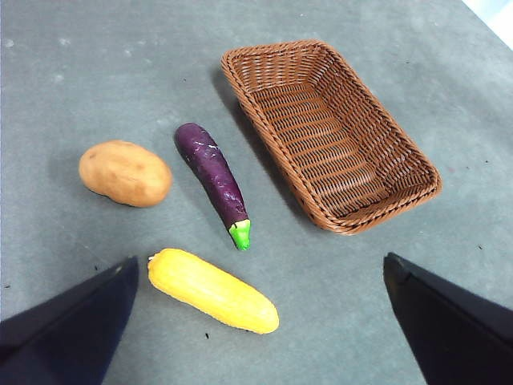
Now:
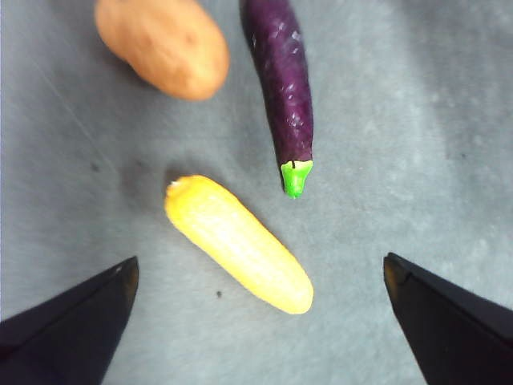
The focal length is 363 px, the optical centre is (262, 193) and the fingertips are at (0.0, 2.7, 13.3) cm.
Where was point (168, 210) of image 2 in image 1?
[150, 277]
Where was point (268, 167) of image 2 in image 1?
[221, 235]
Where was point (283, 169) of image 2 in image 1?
[231, 232]
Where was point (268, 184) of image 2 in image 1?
[224, 247]
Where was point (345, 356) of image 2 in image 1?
[328, 362]
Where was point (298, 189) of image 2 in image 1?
[245, 242]
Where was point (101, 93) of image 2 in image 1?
[92, 219]
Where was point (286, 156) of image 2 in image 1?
[229, 222]
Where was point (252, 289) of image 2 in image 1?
[229, 320]
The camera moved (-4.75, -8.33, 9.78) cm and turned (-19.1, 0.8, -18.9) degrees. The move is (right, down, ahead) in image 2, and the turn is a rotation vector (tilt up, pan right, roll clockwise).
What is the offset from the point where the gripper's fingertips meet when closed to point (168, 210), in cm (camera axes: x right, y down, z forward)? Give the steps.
Same point in image 1: (150, 277)
Lens distortion: small
With the camera's turn undone = (150, 277) rotated by (19.1, -0.8, 18.9) degrees = (144, 115)
Shift in y = 115 - 210 = -95 px
Pixels from centre = 115 - 193 = -78 px
Depth = (focal length × move down - pixels from centre × move ahead) / shift = (363 × (-8.33) - (-78) × 9.78) / (-95) = (-3023.79 - (-762.84)) / (-95) = -2260.95 / (-95) = 23.8 cm
Right of the camera = (x - centre x) × depth / focal length = (168 - 262) × 23.8 / 363 = -6.2 cm
Down from the camera = (y - centre y) × depth / focal length = (210 - 193) × 23.8 / 363 = 1.1 cm
Offset = (right, down, depth) - fingertips = (-6.2, 1.1, 23.8) - (0.0, 2.7, 13.3) = (-6.2, -1.6, 10.5) cm
Between the fingers? no
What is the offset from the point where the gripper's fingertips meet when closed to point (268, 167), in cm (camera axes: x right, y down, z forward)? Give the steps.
Same point in image 1: (221, 235)
Lens distortion: small
With the camera's turn undone = (221, 235) rotated by (19.1, -0.8, 18.9) degrees = (223, 98)
Shift in y = 98 - 167 = -69 px
Pixels from centre = 98 - 193 = -95 px
Depth = (focal length × move down - pixels from centre × move ahead) / shift = (363 × (-8.33) - (-95) × 9.78) / (-69) = (-3023.79 - (-929.1)) / (-69) = -2094.69 / (-69) = 30.4 cm
Right of the camera = (x - centre x) × depth / focal length = (268 - 262) × 30.4 / 363 = 0.5 cm
Down from the camera = (y - centre y) × depth / focal length = (167 - 193) × 30.4 / 363 = -2.2 cm
Offset = (right, down, depth) - fingertips = (0.5, -2.2, 30.4) - (0.0, 2.7, 13.3) = (0.5, -4.9, 17.1) cm
Between the fingers? no
